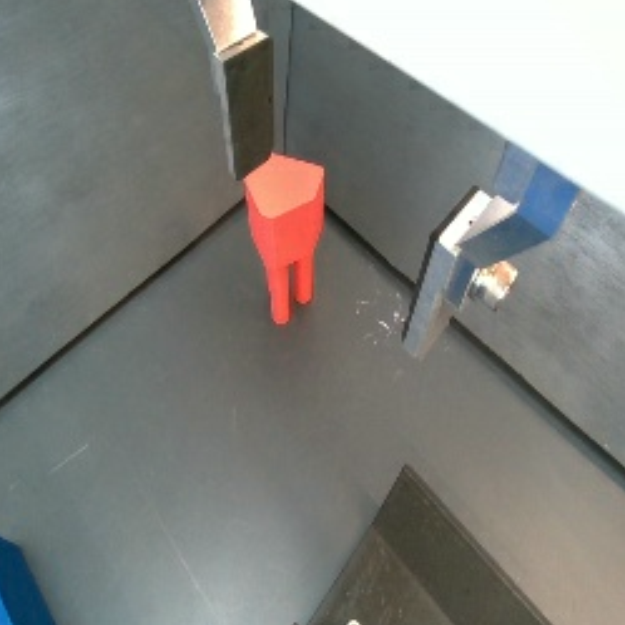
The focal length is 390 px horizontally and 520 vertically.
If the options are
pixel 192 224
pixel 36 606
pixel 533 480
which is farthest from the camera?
pixel 192 224

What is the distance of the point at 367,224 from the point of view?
375 mm

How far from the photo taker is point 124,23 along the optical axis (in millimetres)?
334

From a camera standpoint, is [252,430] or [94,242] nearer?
[252,430]

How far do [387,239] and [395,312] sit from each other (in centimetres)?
5.2

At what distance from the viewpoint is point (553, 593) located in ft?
0.830

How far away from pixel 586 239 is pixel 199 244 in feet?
1.071

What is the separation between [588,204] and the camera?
11.49 inches

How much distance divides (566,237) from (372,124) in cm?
17.8

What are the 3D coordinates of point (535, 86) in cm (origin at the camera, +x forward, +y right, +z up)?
(6.5, 3.7, 2.8)

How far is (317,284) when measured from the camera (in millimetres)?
364

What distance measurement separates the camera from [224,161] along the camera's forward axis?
1.274ft

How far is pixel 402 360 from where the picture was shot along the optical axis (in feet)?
1.081

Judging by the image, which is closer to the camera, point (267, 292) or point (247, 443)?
point (247, 443)

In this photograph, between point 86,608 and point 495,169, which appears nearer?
point 86,608

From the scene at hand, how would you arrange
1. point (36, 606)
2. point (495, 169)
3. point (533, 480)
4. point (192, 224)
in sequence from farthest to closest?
point (192, 224) → point (495, 169) → point (533, 480) → point (36, 606)

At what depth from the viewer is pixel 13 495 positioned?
27.2cm

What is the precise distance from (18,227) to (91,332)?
0.270 ft

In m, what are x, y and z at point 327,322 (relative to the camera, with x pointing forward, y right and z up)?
(0.345, 0.013, -0.007)

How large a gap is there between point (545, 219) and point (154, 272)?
334 millimetres

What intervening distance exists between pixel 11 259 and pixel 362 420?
0.289 m

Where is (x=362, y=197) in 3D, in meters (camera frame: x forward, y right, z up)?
(0.378, 0.048, 0.083)

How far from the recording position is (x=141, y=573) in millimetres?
252
